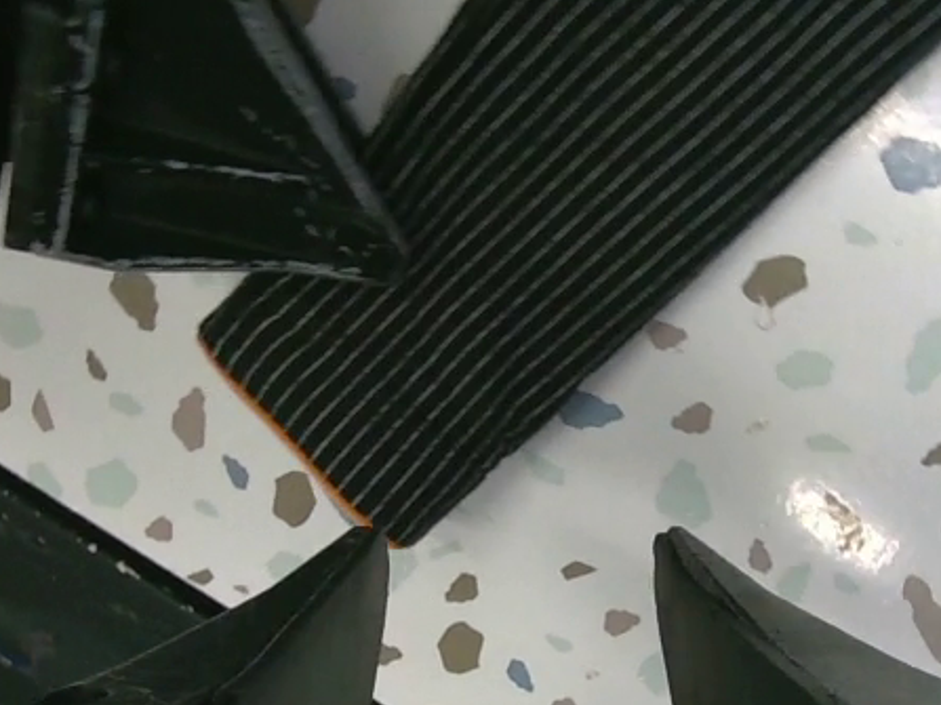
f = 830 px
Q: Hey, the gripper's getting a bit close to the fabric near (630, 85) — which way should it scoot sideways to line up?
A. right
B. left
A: A. right
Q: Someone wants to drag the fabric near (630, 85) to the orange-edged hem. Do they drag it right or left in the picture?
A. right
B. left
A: B. left
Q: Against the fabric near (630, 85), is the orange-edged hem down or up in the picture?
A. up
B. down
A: B. down
